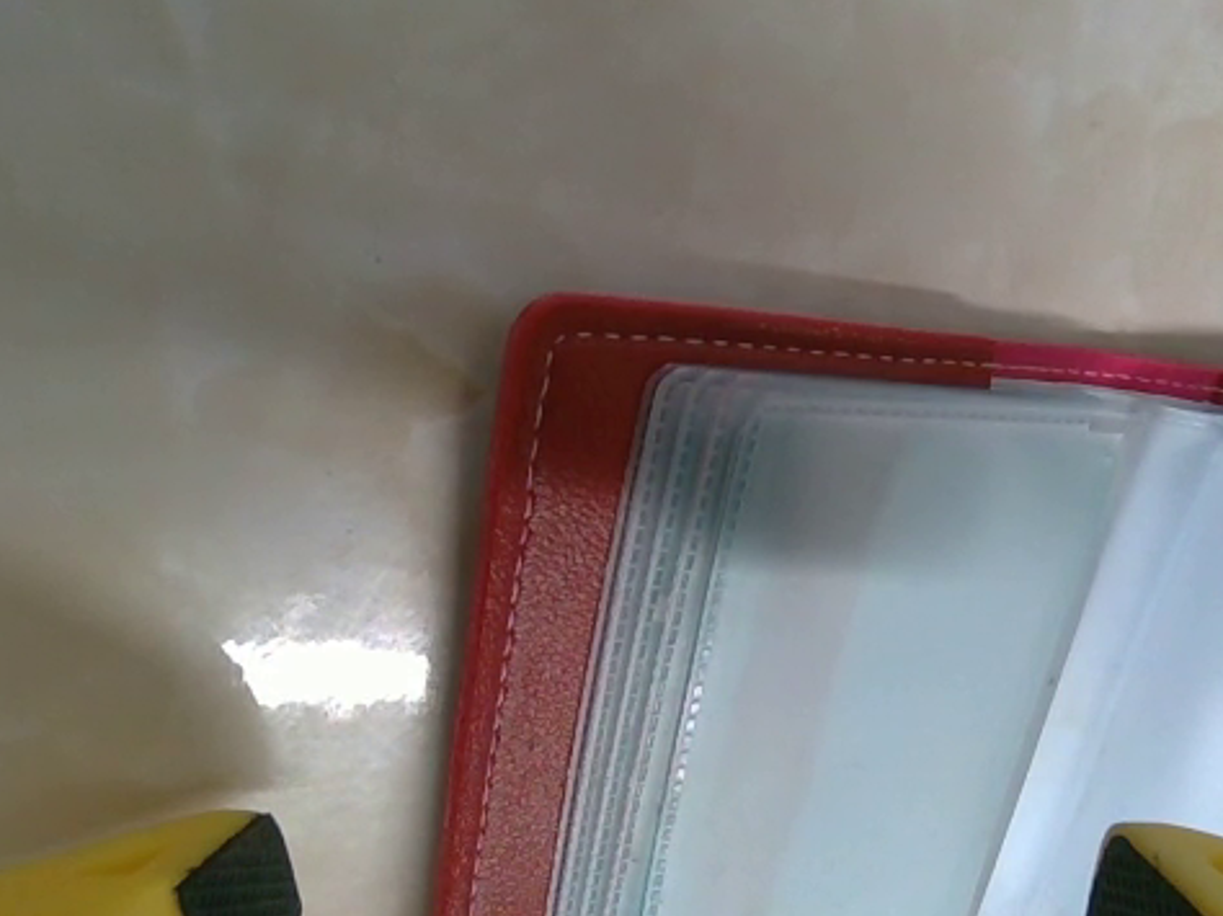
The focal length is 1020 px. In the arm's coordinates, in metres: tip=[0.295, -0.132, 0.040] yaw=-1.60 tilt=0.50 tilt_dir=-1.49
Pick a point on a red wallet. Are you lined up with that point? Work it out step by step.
Red wallet: pixel (517, 641)
Going straight down, the gripper lands at: (610, 761)
Gap right in the image: about -0.008 m
Gap up in the image: about 0.016 m
Image right, in the arm's axes = (cos(yaw), sin(yaw)) = (cos(-1.60), sin(-1.60)) = (-0.029, -1.000)
Image up, in the arm's axes = (-sin(yaw), cos(yaw)) = (1.000, -0.029)
Move = gap right * image right + gap up * image up = -0.008 * (-0.029, -1.000) + 0.016 * (1.000, -0.029) = (0.016, 0.008) m
Goal = tip + move = (0.295, -0.132) + (0.016, 0.008) = (0.311, -0.124) m
Distance to move = sqrt(0.016^2 + 0.008^2) = 0.018 m
Lined up (within 0.02 m)? 0.018 < 0.02, so yes
